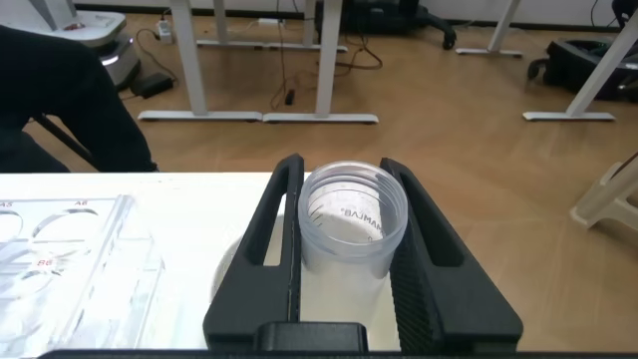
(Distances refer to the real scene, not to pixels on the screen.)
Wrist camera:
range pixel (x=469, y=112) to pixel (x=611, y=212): 2.8 feet
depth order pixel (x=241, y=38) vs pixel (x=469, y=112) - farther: pixel (x=241, y=38)
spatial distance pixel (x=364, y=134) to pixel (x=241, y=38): 4.6 feet
